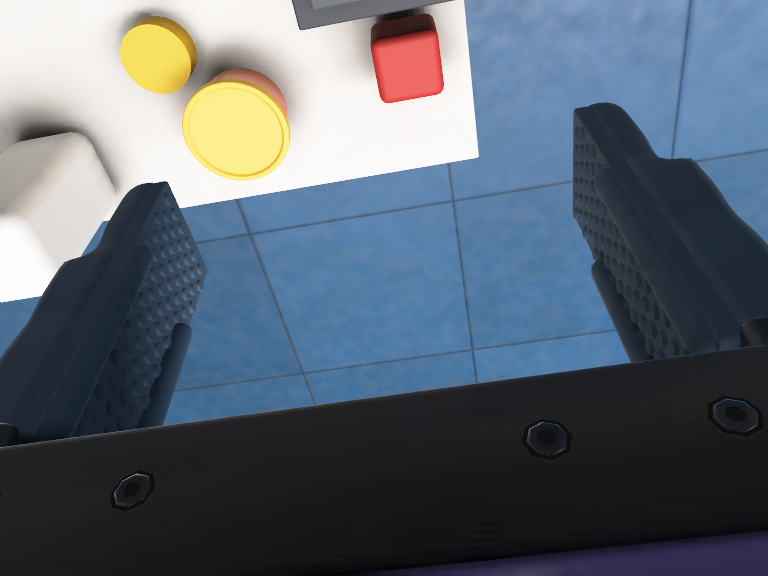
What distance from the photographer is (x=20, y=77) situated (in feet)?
2.01

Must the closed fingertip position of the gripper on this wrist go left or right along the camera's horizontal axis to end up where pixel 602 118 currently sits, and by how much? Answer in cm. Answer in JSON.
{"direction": "right", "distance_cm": 4.8}

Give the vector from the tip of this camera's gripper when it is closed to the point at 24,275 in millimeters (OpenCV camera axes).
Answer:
(-310, 12, 387)

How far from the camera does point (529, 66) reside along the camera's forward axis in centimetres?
127.1

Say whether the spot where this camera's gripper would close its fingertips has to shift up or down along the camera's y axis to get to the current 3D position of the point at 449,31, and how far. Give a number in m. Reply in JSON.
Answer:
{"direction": "up", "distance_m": 0.221}

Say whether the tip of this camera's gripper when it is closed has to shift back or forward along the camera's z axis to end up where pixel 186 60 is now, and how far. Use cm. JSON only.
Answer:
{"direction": "forward", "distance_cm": 42.6}

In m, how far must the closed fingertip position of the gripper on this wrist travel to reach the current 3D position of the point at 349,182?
1.30

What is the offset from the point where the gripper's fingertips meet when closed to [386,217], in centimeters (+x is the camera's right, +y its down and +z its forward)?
(0.8, -14.7, 134.2)

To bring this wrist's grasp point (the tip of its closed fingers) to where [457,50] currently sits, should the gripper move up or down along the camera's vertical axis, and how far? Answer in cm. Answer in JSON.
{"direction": "up", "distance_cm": 20.8}

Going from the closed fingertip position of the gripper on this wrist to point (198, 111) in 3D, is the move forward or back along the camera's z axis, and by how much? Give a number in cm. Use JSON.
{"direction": "forward", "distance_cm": 42.3}

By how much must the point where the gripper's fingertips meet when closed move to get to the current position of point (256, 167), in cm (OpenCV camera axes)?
(-12.3, -9.6, 46.0)

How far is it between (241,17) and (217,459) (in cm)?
59.1

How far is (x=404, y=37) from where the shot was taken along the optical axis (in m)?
0.54

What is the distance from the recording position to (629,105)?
132.6 centimetres

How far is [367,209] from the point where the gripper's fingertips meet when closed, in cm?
133.8

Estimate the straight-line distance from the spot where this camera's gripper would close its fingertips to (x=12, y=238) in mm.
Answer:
478

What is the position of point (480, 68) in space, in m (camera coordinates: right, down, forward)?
(0.198, -0.450, 1.273)

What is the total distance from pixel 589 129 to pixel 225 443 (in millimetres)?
99

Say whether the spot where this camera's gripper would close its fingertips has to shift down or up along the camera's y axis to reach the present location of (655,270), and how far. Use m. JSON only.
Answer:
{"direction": "down", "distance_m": 0.020}

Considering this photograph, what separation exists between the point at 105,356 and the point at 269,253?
1.47 meters
